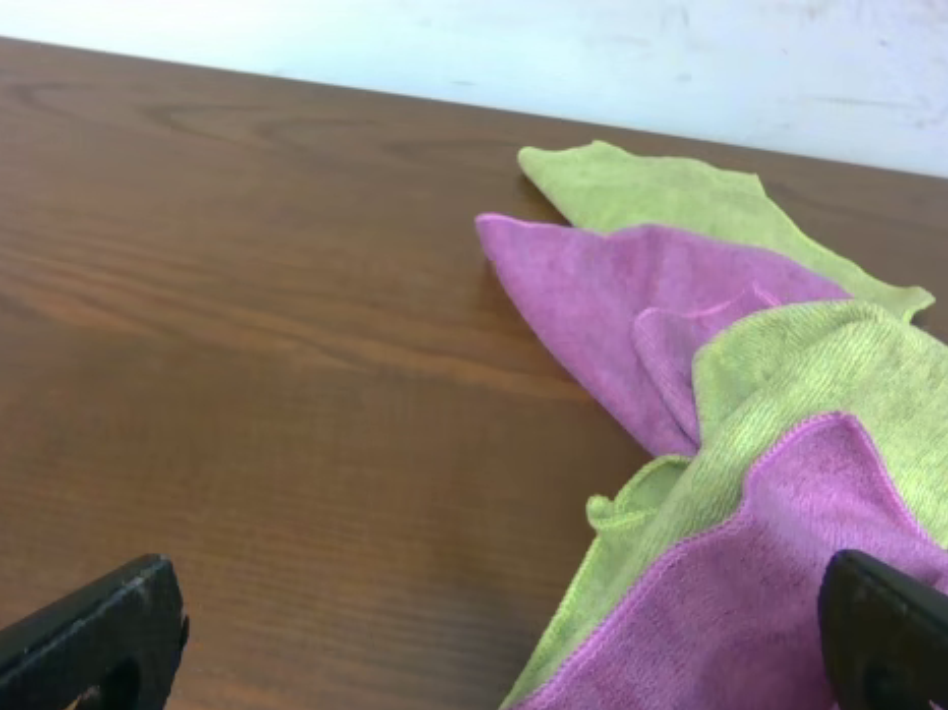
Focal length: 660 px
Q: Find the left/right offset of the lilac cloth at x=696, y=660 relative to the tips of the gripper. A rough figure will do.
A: 6 cm right
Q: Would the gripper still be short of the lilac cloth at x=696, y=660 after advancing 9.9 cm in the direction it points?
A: no
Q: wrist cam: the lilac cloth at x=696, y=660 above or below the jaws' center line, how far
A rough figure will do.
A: 9 cm down
